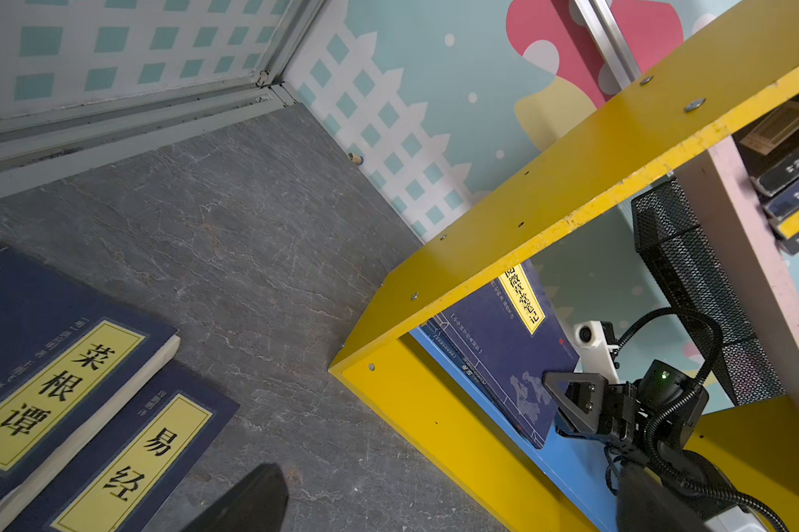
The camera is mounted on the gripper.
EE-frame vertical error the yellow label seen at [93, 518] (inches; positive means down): 5.2
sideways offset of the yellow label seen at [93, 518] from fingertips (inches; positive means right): -9.0
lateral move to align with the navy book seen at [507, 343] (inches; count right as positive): 2.7
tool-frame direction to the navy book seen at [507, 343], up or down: down
